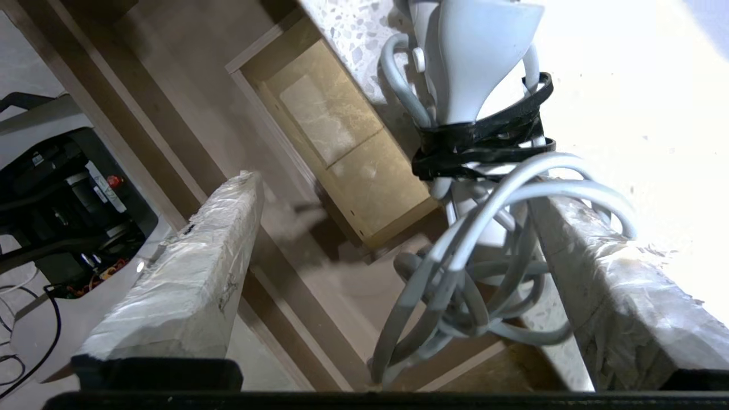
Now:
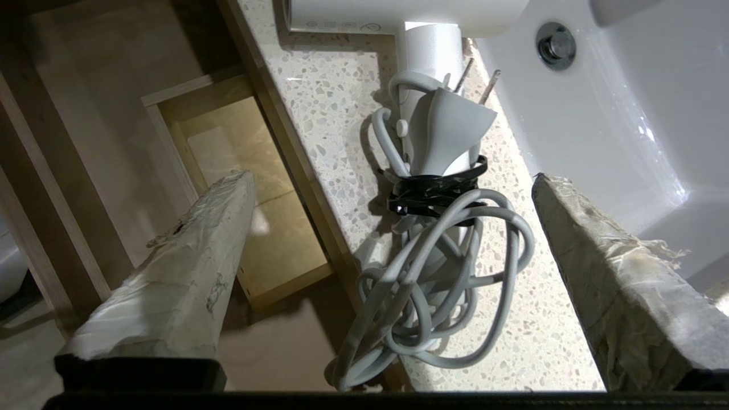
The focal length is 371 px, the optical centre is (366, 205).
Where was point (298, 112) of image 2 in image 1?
[342, 41]
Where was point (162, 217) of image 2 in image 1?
[275, 175]
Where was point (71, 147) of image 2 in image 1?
[186, 128]
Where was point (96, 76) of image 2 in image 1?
[187, 56]
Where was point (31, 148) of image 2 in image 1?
[157, 137]
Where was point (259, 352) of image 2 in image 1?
[385, 286]
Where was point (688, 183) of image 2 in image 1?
out of view
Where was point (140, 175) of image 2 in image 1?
[246, 141]
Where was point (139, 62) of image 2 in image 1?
[216, 31]
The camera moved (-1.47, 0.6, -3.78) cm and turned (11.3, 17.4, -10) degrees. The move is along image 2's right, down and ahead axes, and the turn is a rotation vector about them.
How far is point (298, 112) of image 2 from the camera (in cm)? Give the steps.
Same point in image 1: (342, 41)
Lens distortion: small
Corrected for the turn = (342, 41) rotated by (-11.3, -17.4, 10) degrees = (252, 105)
Shift in x = 252 - 298 = -46 px
Pixels from centre = 252 - 366 = -114 px
Depth = (focal length * move right - pixels from centre * move ahead) / shift = (371 * (-1.47) - (-114) * (-3.78)) / (-46) = (-545.37 - 430.92) / (-46) = -976.29 / (-46) = 21.2 cm
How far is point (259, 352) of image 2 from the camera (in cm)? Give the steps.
Same point in image 1: (385, 286)
Lens distortion: small
Corrected for the turn = (385, 286) rotated by (-11.3, -17.4, 10) degrees = (245, 364)
Shift in x = 245 - 259 = -14 px
Pixels from centre = 245 - 366 = -121 px
Depth = (focal length * move right - pixels from centre * move ahead) / shift = (371 * (-1.47) - (-121) * (-3.78)) / (-14) = (-545.37 - 457.38) / (-14) = -1002.75 / (-14) = 71.6 cm
